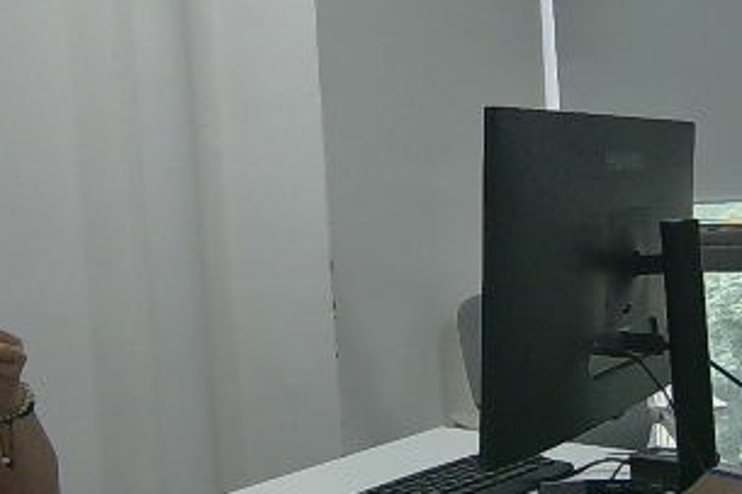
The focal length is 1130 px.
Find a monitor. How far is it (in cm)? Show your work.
Location: (594, 276)
Endpoints: (598, 425), (604, 116)
Span in the image = √((604 − 598)² + (425 − 116)²) = 309 px
Physical span ≈ 31.3 cm
Distance from the camera = focal length × physical span ÷ span in the image = 1130 × 31.3 ÷ 309 = 114.5 cm
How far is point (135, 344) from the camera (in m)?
2.565
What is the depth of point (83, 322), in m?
2.601
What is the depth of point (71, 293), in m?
2.574
